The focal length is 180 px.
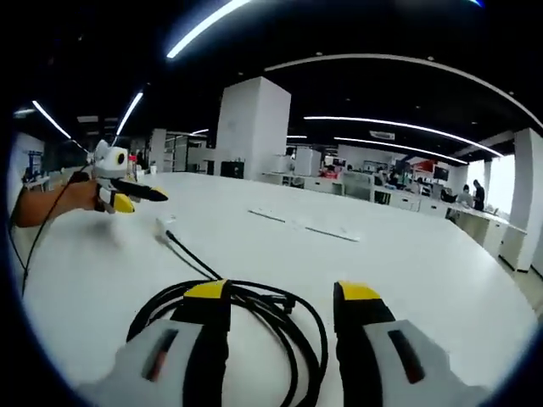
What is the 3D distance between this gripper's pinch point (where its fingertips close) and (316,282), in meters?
0.092

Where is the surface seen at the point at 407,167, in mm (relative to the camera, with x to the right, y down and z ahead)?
(3875, -1210, 4433)

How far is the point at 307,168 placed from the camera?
2.544 meters

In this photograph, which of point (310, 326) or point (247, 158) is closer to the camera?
point (310, 326)

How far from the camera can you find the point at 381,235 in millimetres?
383

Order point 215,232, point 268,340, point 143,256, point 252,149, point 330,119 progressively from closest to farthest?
1. point 268,340
2. point 143,256
3. point 215,232
4. point 252,149
5. point 330,119

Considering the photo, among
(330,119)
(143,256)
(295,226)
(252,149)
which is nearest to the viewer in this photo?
(143,256)

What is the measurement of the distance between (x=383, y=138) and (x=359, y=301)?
5.842m

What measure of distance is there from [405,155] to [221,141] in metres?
5.197

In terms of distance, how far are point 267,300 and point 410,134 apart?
6.026m

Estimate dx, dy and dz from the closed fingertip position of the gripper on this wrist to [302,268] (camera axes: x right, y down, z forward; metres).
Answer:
(0.017, 0.030, 0.109)

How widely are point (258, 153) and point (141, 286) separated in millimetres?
3191

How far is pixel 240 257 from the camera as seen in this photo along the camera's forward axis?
0.823 feet

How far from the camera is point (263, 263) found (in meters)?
0.241

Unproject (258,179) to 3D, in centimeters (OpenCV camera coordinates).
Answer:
(-43.1, -50.6, 326.8)

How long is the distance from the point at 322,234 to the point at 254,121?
3.050 m

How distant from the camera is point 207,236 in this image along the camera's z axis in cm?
30.7

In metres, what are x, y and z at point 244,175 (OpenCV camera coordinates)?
(-0.668, -0.558, 3.170)

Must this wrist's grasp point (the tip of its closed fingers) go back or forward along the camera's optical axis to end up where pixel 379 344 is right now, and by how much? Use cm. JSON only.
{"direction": "back", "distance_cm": 8.2}

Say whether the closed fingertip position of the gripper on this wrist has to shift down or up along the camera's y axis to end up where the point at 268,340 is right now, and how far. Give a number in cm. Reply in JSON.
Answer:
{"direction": "down", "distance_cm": 5.5}

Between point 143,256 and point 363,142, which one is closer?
point 143,256

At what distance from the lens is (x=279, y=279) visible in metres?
0.207

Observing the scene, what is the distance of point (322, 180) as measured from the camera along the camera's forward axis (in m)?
2.385

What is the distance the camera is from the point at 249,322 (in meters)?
0.135

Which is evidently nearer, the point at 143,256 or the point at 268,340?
the point at 268,340

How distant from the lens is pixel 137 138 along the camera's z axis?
179.58 inches

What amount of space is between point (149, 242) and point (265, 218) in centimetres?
28.0
